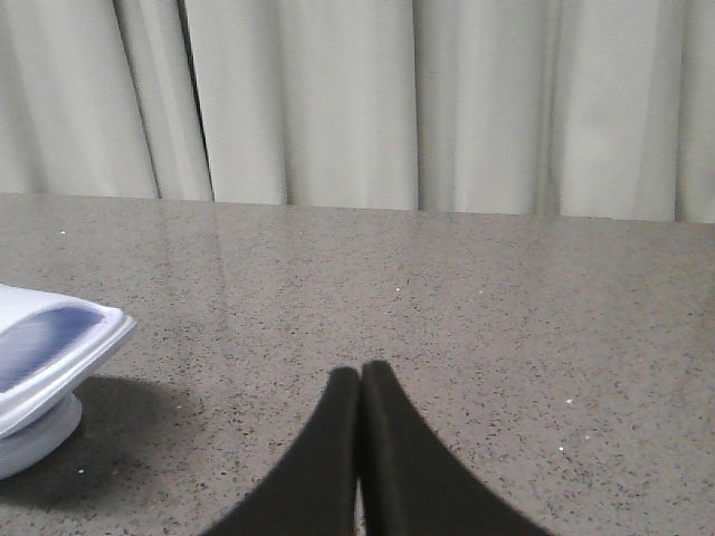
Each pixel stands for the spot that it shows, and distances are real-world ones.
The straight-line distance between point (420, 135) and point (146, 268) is 34.1 centimetres.
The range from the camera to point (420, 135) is 65.3 centimetres.
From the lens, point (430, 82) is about 62.7 centimetres away.
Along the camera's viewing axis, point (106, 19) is 63.7 centimetres out.
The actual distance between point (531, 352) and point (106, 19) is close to 59.1 centimetres.
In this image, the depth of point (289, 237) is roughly 60.1 centimetres.
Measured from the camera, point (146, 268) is 53.2 centimetres away.
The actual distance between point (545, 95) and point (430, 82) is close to 13.0 centimetres.
